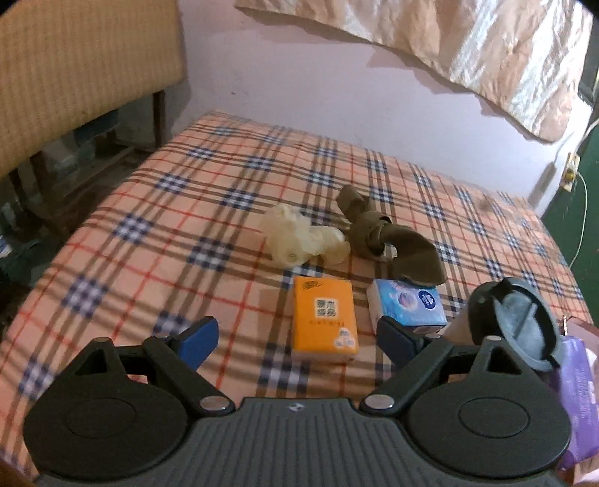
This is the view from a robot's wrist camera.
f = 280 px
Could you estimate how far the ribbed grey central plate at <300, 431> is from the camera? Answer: 52 millimetres from the camera.
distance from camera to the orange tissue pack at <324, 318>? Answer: 228 millimetres or so.
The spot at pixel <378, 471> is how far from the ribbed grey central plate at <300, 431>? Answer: It's about 20 millimetres.
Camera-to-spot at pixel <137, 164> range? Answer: About 1048 millimetres from the camera.
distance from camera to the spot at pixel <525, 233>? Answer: It's roughly 468 millimetres from the lens.
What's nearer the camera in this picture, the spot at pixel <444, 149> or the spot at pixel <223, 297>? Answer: The spot at pixel <223, 297> is in front.
